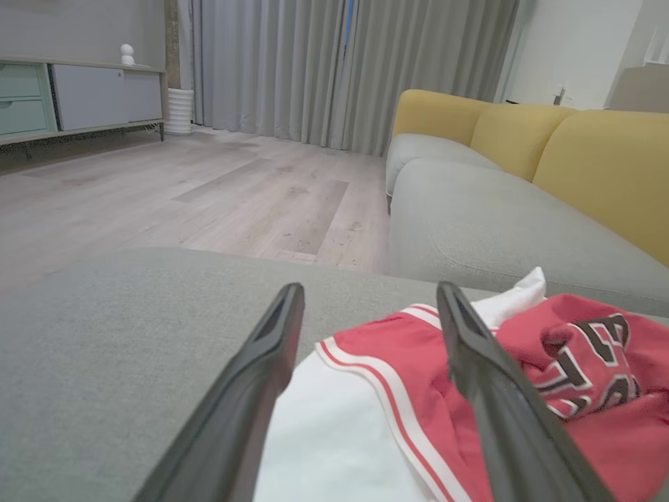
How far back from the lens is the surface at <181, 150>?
Approximately 253.5 cm.
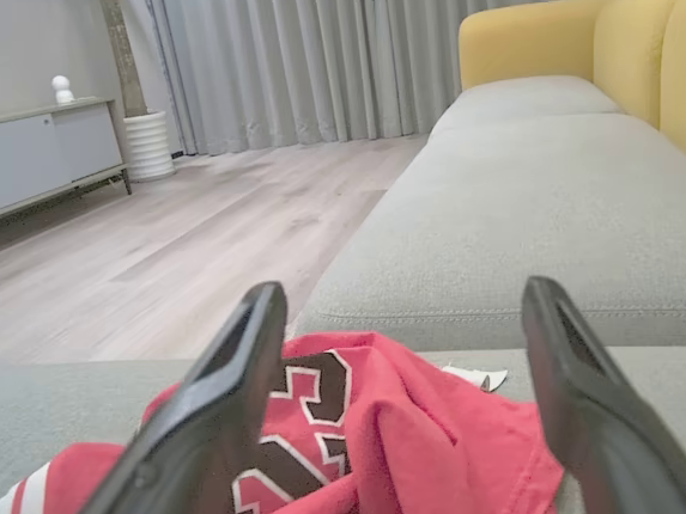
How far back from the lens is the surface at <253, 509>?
Approximately 24.4 cm.
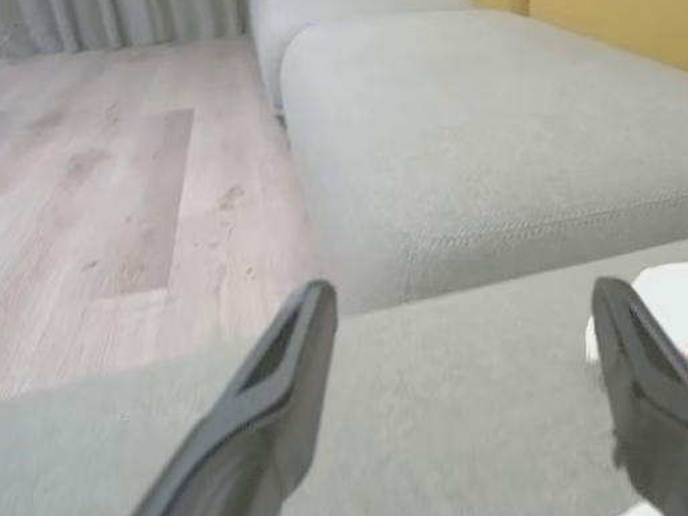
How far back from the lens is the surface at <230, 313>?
Approximately 111.3 cm.
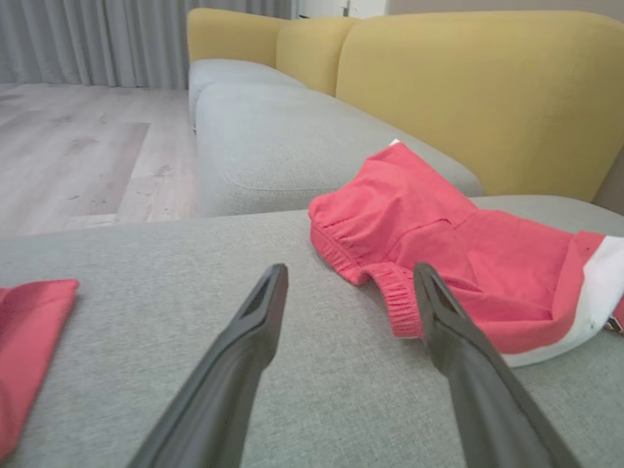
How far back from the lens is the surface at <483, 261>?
Approximately 24.5 cm.
